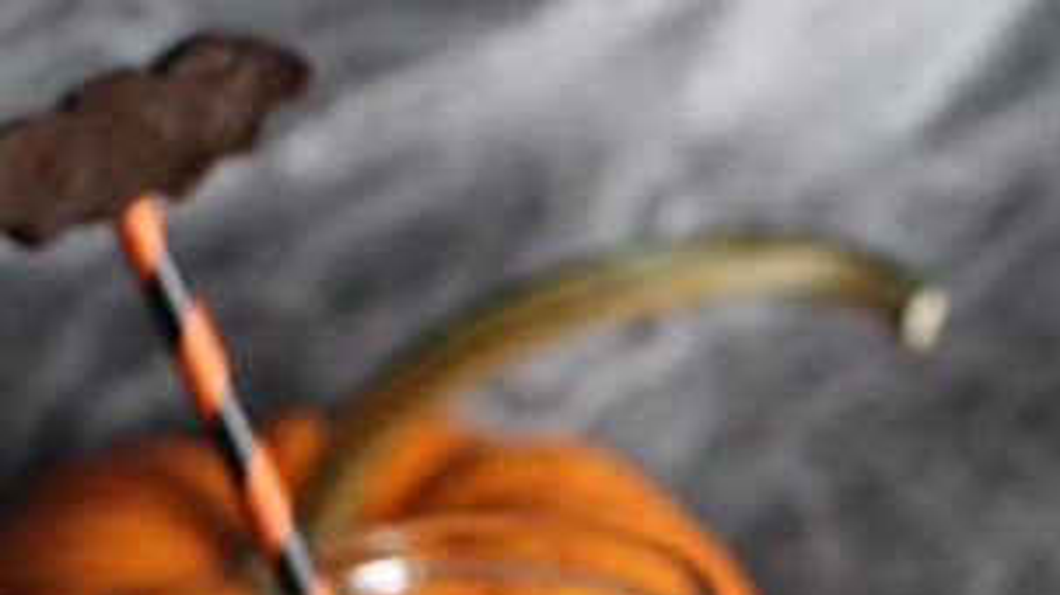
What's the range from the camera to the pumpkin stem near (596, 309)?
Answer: Depth: 102.5 cm.
